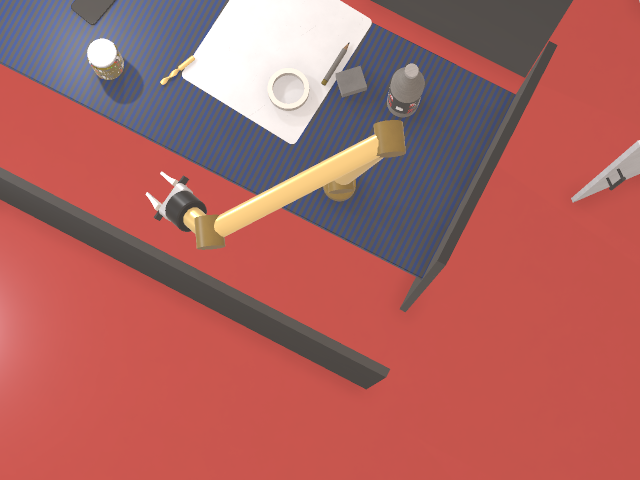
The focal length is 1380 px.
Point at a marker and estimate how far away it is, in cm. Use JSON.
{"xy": [335, 65], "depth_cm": 331.9}
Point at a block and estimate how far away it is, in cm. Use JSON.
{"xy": [351, 81], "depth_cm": 329.2}
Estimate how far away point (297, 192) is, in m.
2.823
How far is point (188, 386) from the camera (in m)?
4.002
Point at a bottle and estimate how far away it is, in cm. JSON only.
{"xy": [405, 91], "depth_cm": 310.8}
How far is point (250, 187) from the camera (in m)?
3.292
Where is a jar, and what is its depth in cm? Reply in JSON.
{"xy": [105, 59], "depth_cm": 320.9}
